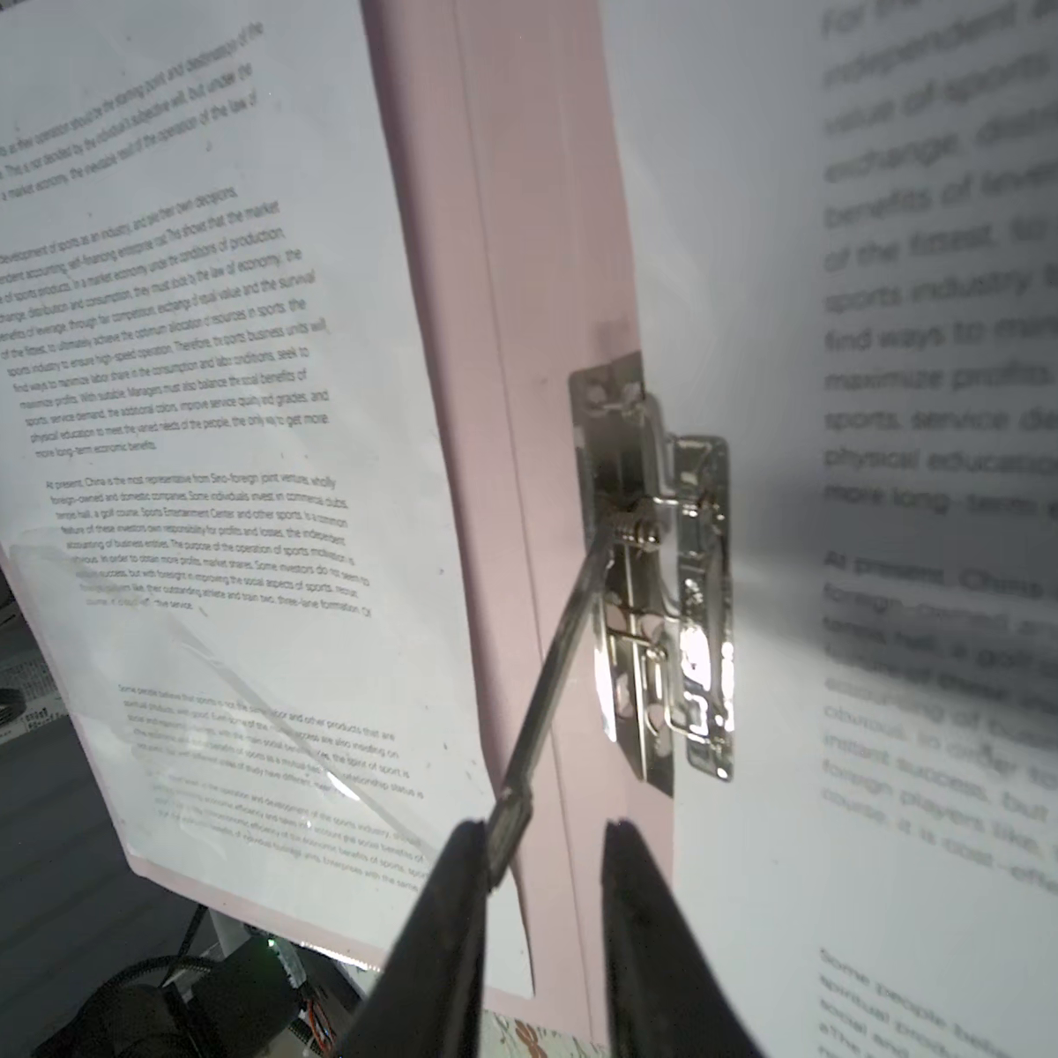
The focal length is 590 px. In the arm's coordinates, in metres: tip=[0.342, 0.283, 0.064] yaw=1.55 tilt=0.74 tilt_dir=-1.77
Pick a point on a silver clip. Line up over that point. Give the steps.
Silver clip: at (654, 587)
Spot straight below the gripper: (680, 713)
Offset right in the image ≈ -0.008 m
Offset up in the image ≈ 0.026 m
Image right, in the arm's axes = (cos(yaw), sin(yaw)) = (cos(1.55), sin(1.55)) = (0.021, 1.000)
Image up, in the arm's axes = (-sin(yaw), cos(yaw)) = (-1.000, 0.021)
Move = offset right · image right + offset up · image up = -0.008 · (0.021, 1.000) + 0.026 · (-1.000, 0.021) = (-0.026, -0.007) m
Target = tip + move = (0.342, 0.283) + (-0.026, -0.007) = (0.316, 0.276) m
Length of the move = √((-0.026)² + (-0.007)²) = 0.027 m
Lined up to begin with (within 0.02 m)? 0.027 ≥ 0.02, so no
